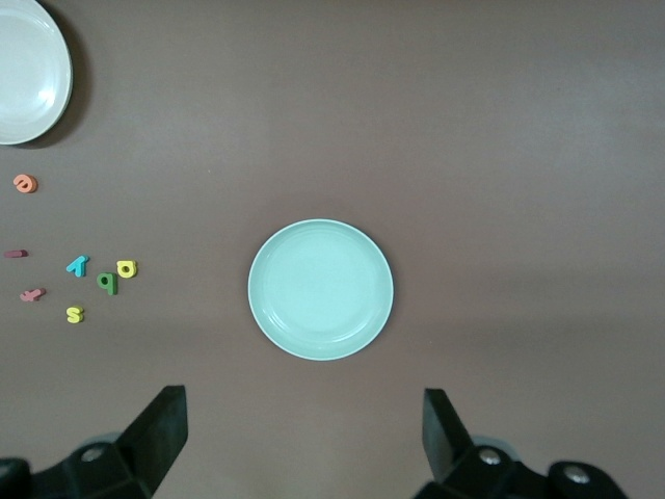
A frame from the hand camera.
Q: Tell me how far into the scene the green plate sits, measured from the camera.
(1) 0.301 m
(2) 0.568 m
A: (2)
Q: What's the green plate's width?
(1) 1.230 m
(2) 0.366 m
(3) 0.671 m
(4) 0.200 m
A: (4)
